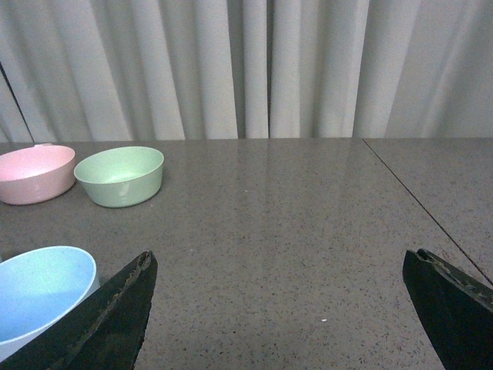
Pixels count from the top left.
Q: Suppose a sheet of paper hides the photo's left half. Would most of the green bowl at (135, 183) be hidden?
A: yes
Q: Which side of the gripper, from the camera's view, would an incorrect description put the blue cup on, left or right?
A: right
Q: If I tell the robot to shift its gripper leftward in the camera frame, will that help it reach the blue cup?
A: yes
